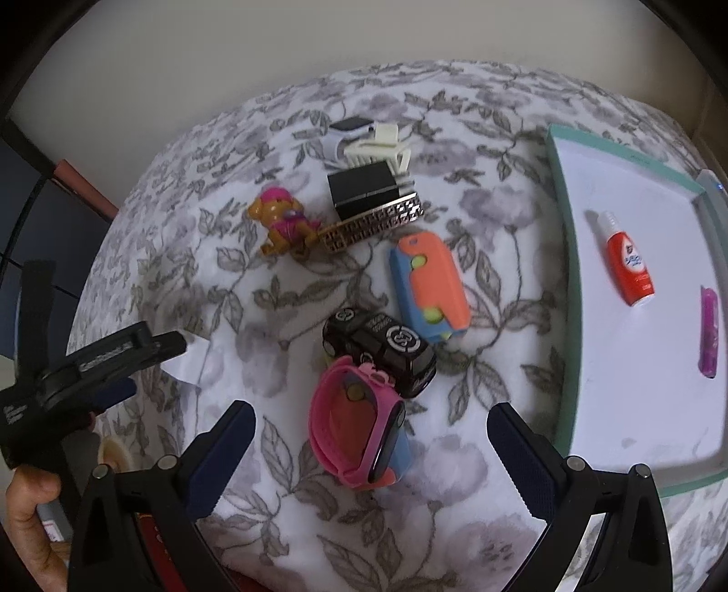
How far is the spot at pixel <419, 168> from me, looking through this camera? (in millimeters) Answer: about 223 millimeters
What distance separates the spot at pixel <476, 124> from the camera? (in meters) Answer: about 0.225 meters
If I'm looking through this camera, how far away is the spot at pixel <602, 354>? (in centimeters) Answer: about 13.5 centimeters
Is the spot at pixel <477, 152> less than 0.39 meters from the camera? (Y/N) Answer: Y
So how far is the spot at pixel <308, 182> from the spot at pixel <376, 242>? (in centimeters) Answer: about 11.4 centimeters
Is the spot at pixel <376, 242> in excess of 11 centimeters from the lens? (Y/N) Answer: Y
